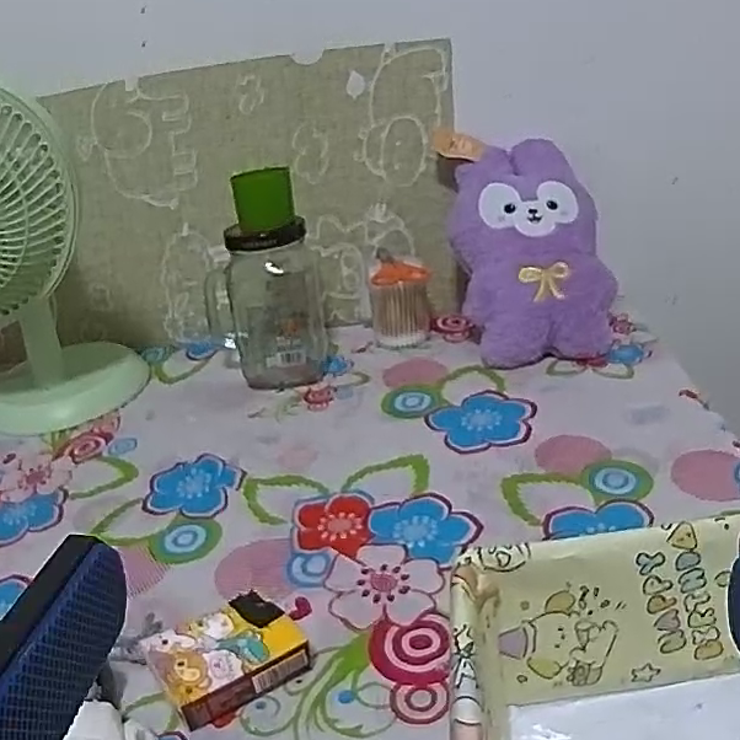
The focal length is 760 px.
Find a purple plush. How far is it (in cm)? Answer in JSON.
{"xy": [523, 215], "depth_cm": 67.0}
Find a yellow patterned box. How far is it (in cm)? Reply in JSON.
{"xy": [598, 615], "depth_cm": 28.5}
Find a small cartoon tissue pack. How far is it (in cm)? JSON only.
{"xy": [235, 653], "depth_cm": 33.3}
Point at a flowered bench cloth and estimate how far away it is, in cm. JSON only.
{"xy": [338, 498], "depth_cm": 49.8}
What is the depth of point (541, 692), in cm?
30.0
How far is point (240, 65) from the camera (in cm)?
69.8
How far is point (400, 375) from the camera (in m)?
0.669
